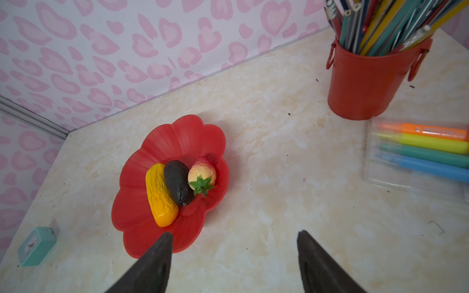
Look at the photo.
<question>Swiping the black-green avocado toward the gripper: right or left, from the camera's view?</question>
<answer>right</answer>
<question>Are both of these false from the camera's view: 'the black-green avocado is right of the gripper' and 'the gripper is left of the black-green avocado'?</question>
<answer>yes</answer>
